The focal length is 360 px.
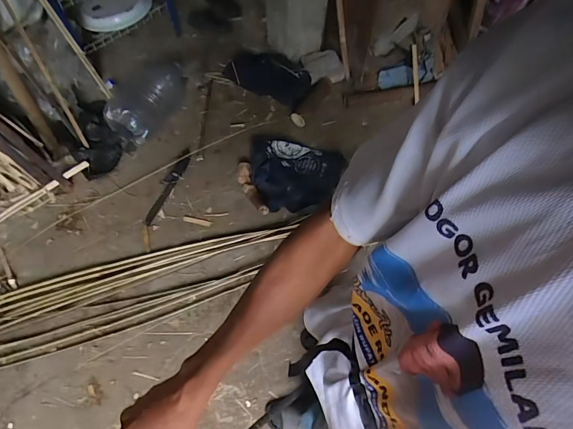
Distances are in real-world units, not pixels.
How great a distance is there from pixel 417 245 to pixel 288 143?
4.845 ft

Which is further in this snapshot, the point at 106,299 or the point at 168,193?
the point at 168,193

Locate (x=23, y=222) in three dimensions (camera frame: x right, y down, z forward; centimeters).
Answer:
(-112.9, 3.2, 155.4)

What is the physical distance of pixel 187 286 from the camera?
1.458 m

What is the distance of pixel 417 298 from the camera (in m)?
0.292

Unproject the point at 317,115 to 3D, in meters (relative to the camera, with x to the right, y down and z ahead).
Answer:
(0.149, -0.475, 1.740)

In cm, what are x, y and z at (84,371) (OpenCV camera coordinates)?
(-73.9, 57.5, 132.5)

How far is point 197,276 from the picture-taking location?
1474mm

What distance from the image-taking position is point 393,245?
0.312 metres

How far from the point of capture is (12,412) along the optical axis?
1.258 metres

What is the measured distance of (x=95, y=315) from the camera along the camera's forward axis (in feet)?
4.574

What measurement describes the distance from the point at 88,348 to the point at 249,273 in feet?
2.135

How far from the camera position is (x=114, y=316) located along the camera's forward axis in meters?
1.396

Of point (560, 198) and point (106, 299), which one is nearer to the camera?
point (560, 198)

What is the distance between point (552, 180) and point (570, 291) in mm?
57

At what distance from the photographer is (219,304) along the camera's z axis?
1.429 metres

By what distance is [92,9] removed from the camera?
1661 millimetres

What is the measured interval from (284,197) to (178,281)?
57.0 centimetres

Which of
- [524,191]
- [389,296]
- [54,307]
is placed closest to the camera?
[524,191]

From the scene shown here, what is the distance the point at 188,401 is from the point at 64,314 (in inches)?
49.19

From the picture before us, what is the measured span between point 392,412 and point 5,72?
1.798 metres

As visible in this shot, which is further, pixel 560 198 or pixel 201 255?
pixel 201 255

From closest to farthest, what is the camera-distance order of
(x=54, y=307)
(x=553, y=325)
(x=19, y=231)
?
(x=553, y=325)
(x=54, y=307)
(x=19, y=231)
